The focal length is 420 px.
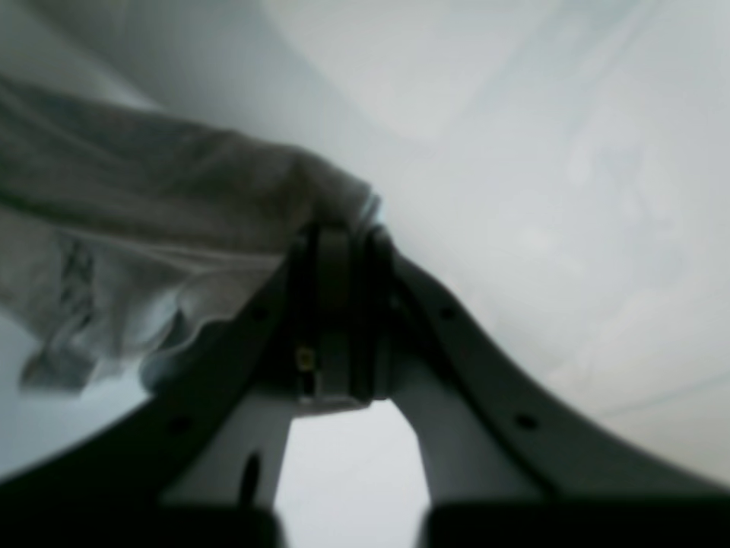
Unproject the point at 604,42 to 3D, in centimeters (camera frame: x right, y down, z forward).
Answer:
(22.2, -21.6, 39.3)

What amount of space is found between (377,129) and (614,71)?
0.860 ft

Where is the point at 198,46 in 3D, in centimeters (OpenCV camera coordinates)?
(-23.6, -32.3, 58.2)

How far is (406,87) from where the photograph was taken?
0.495 metres

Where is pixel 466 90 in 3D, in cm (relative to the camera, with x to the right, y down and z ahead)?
(11.3, -20.5, 47.1)

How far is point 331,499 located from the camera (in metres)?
0.499

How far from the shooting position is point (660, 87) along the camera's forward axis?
1.294 ft

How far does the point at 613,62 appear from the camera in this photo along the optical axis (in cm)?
39.8

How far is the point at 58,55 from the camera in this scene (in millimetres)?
537

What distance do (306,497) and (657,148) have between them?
21.21 inches

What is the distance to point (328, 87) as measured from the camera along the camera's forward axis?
535 millimetres

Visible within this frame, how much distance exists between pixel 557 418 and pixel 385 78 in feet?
1.665

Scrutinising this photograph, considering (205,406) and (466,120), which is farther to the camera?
(466,120)

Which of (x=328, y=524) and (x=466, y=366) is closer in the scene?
(x=466, y=366)

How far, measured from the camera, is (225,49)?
567 mm

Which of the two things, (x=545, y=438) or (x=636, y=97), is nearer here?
(x=545, y=438)

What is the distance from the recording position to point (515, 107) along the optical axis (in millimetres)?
459

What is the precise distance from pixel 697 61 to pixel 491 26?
0.184 meters

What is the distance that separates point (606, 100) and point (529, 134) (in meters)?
0.077

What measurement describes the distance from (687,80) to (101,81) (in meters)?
0.687

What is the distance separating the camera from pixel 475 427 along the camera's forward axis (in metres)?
0.062
